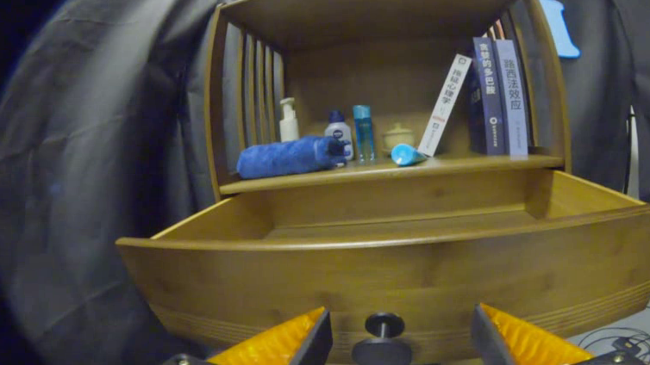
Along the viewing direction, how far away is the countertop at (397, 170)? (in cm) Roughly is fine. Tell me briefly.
Approximately 37cm.

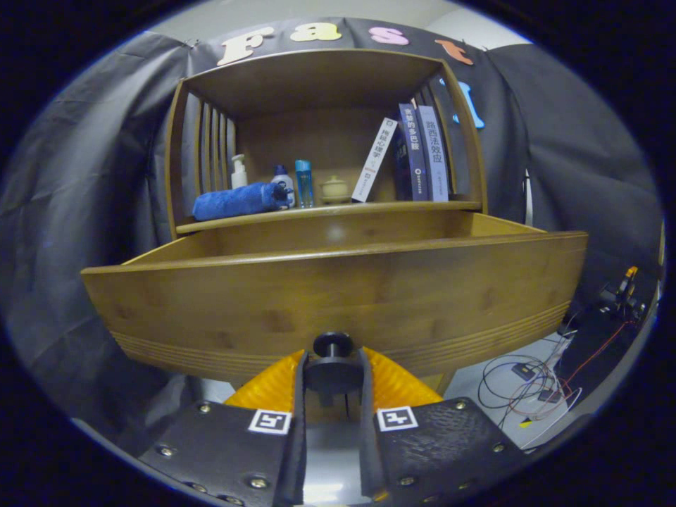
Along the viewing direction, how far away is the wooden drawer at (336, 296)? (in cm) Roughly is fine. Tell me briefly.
Approximately 14cm.

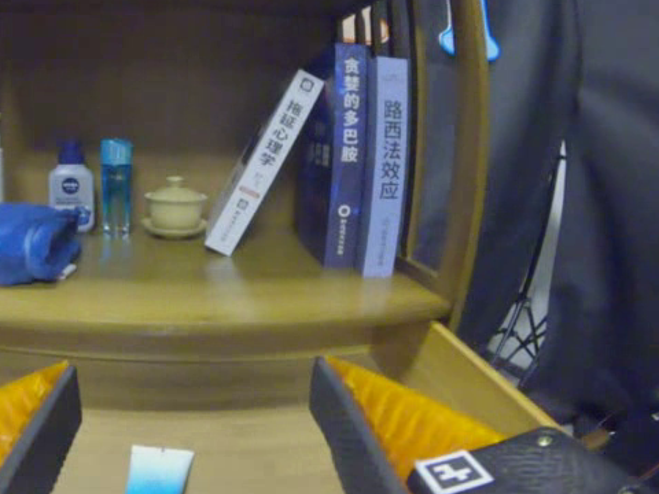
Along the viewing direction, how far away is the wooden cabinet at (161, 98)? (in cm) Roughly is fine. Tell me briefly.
Approximately 58cm.

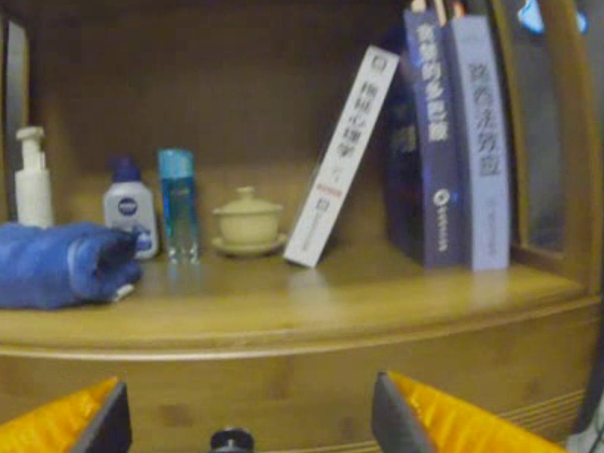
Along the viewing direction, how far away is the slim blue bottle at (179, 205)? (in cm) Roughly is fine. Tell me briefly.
Approximately 54cm.

